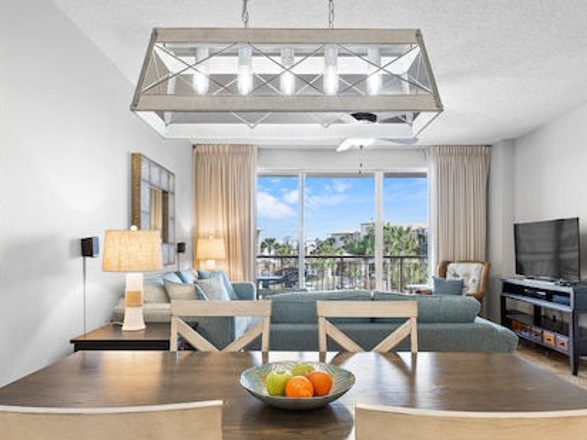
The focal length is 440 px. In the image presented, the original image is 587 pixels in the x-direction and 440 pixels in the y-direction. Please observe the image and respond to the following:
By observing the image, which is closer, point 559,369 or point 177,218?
point 559,369

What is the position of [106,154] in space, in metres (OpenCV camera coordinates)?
(-1.41, -0.49, 3.40)

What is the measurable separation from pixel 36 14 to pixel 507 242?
576 centimetres

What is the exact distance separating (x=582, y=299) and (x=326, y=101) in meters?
3.68

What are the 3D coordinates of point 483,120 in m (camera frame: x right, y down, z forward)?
(2.17, -1.12, 5.08)

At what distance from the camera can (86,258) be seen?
3054 millimetres

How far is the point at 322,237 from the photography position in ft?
22.1

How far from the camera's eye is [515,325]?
5.12 metres

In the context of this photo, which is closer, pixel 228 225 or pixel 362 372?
pixel 362 372

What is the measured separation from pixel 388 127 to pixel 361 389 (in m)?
2.79

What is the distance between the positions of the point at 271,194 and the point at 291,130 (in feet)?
12.0

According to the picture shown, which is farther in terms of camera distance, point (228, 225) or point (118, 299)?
point (228, 225)

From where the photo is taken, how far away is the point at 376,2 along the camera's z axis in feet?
8.76

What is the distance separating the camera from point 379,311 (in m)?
1.95

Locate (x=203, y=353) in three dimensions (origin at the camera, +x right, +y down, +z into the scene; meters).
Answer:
(-0.37, 0.55, 1.80)

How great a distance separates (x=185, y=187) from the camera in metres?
5.86

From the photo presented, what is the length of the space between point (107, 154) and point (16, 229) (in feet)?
4.16

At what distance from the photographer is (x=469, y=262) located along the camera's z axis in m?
6.10

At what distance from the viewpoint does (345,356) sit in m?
1.75

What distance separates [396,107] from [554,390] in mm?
1053

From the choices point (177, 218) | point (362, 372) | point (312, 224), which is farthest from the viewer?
point (312, 224)

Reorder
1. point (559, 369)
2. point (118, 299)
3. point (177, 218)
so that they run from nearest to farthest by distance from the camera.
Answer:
point (118, 299), point (559, 369), point (177, 218)

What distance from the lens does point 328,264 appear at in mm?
6803
